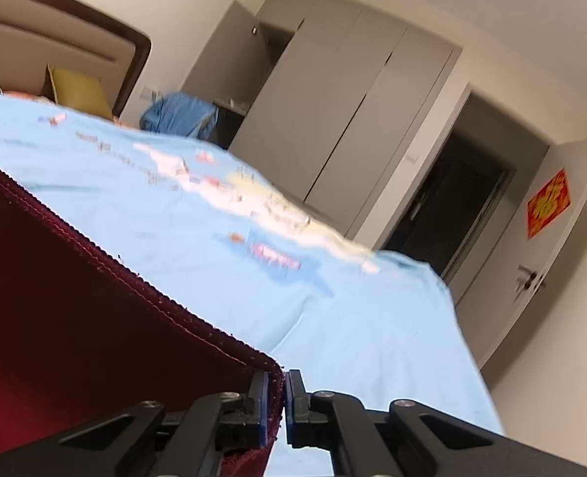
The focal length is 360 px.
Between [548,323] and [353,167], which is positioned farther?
[353,167]

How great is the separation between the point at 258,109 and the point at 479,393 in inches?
116.62

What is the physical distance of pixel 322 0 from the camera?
291.2 cm

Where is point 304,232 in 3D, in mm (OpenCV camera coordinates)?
(35, -20, 1194)

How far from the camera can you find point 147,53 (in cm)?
207.6

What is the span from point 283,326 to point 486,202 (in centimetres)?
430.6

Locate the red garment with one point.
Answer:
(25,294)

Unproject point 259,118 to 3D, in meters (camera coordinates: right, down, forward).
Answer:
(-0.283, -1.055, 3.084)

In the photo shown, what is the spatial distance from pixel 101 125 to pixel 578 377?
8.122 feet

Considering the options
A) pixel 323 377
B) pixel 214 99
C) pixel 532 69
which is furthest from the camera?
pixel 214 99

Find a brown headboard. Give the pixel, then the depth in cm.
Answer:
[25,32], 122.8 cm

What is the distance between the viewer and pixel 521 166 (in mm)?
3576

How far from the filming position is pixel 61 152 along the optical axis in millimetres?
705

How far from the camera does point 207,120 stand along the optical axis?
2.74 meters

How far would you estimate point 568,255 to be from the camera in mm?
2147

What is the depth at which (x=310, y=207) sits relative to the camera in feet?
9.94

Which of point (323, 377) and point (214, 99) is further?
point (214, 99)

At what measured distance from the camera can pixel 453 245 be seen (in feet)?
14.28

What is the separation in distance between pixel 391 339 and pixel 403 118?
2578mm
